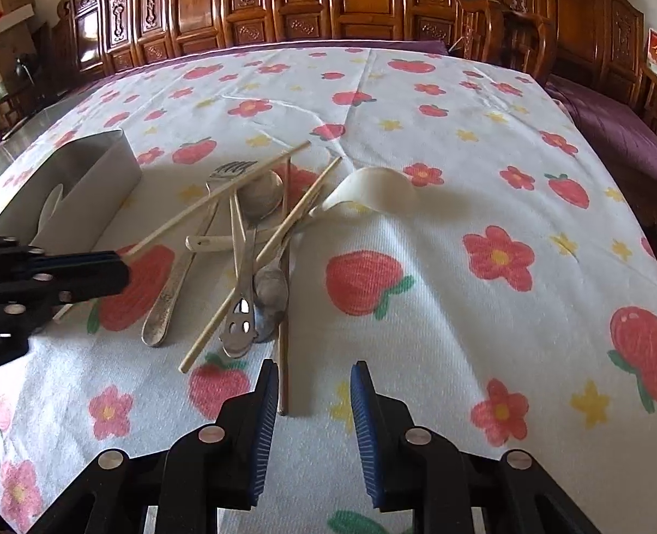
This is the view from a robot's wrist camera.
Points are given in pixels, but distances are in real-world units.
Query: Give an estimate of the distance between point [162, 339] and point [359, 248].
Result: about 0.137 m
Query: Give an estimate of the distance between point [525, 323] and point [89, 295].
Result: about 0.238 m
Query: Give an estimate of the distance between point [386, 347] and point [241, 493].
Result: about 0.127 m
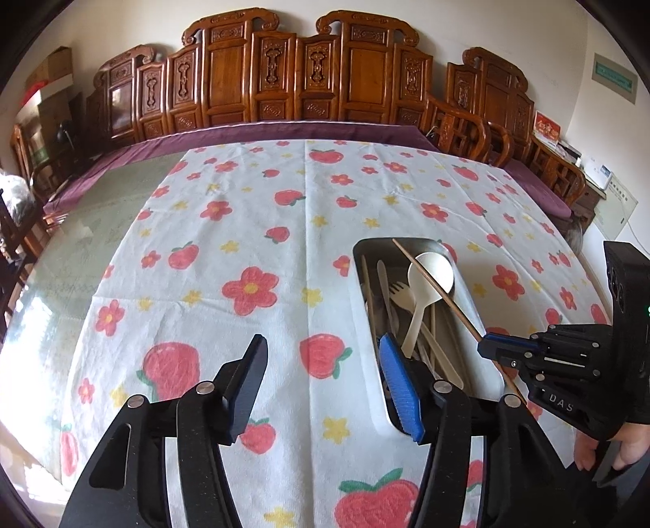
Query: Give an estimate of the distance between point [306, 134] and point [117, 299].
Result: about 0.925 m
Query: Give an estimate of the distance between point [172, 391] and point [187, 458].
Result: about 0.211 m
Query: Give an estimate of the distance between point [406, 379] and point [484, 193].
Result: about 0.604 m
